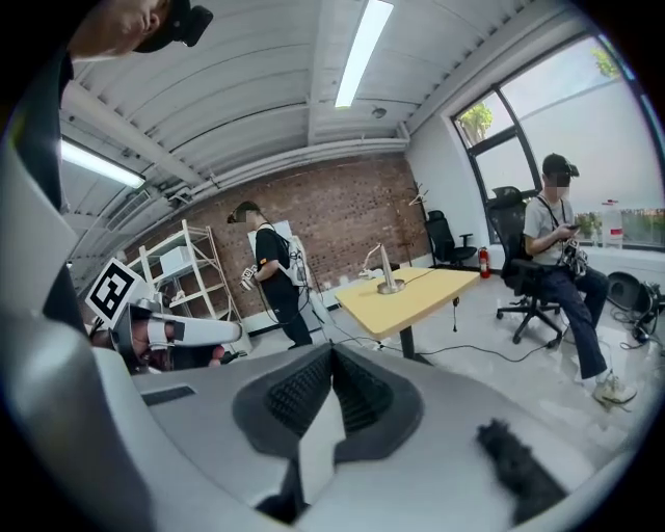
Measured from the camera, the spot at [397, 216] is 274.6 cm away.
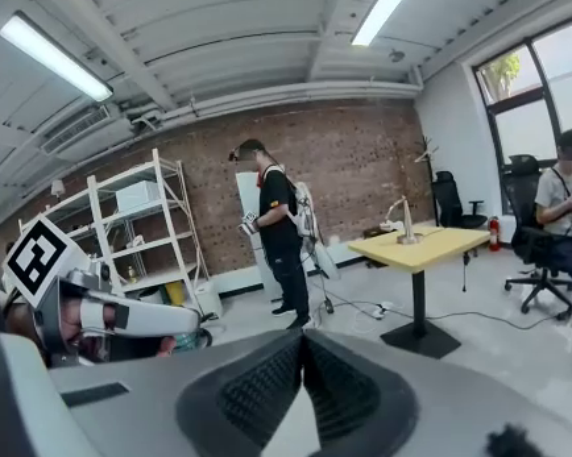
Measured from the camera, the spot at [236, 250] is 273.9 cm away.
